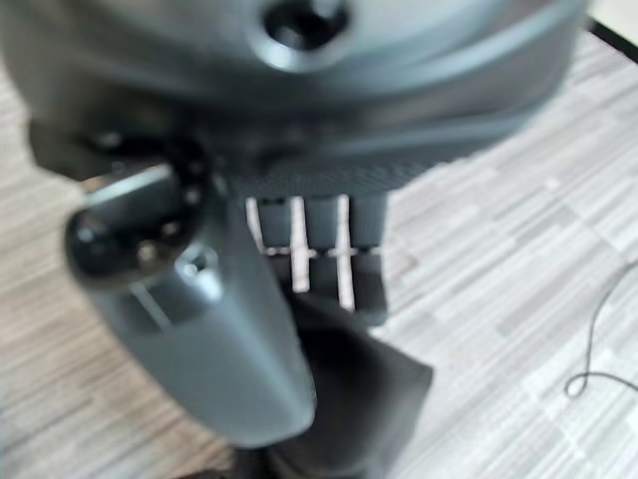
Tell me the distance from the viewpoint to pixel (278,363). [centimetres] 6.7 centimetres.
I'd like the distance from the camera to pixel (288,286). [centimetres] 15.9 centimetres.
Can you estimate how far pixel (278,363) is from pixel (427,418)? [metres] 0.611 metres.
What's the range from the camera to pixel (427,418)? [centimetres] 56.1 centimetres.
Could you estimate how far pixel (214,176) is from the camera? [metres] 0.060 metres.
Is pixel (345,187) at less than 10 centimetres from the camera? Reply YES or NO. YES.
